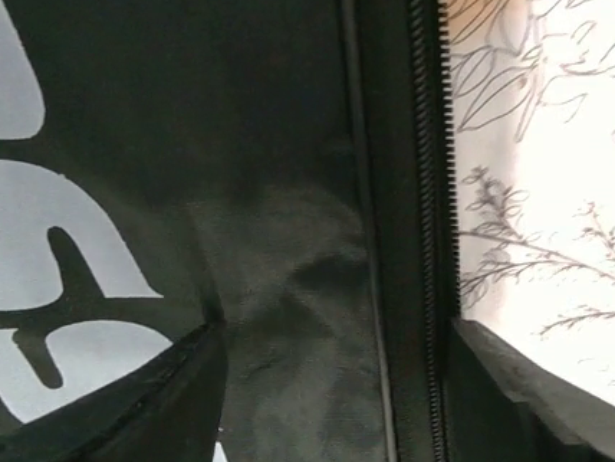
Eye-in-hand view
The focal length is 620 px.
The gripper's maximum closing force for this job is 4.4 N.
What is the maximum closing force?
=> The maximum closing force is 4.4 N.
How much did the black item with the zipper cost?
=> I can't tell its price from the photo.
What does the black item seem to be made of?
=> Smooth synthetic fabric
For my depth test, please say which of the surface at 276,396 and the bag at 170,77 is the farther object.
=> the surface at 276,396
How far off is the surface at 348,65 from whoever took this picture? A rough figure will do.
=> 12 cm
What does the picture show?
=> A close-up of a black item with a zipper and large pale lettering or shapes, lying on a white surface with a leafy line pattern, with dark gripper fingers at the bottom.
